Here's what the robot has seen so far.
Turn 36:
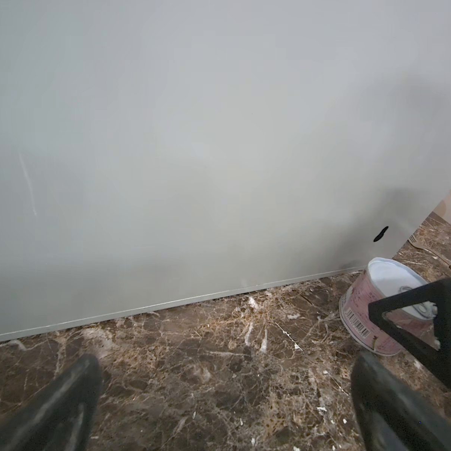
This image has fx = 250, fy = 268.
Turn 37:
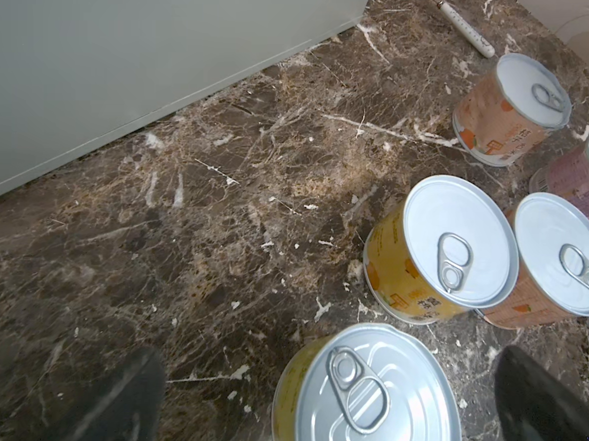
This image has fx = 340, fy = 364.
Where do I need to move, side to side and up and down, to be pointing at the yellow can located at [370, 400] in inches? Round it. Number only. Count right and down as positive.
1, 2
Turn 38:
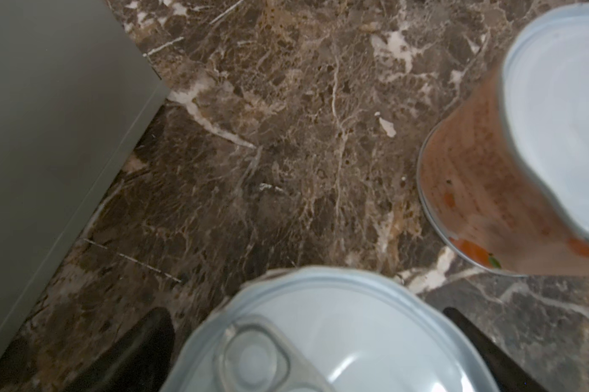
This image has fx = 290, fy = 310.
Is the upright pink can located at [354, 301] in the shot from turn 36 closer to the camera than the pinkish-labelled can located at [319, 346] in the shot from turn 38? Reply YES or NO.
NO
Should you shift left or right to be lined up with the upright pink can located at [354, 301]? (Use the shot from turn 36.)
right
